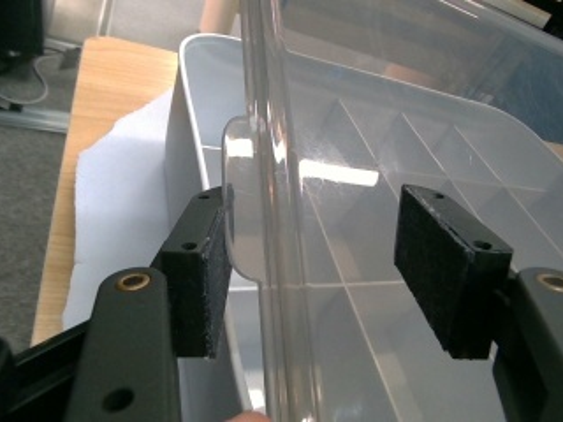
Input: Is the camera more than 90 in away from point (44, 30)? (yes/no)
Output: no
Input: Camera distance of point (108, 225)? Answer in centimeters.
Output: 20.7 cm
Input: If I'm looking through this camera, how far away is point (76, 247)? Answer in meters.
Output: 0.193 m
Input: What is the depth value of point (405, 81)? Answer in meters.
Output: 0.203 m
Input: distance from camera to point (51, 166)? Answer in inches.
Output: 40.3 in
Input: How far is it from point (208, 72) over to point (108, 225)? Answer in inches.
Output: 4.3 in
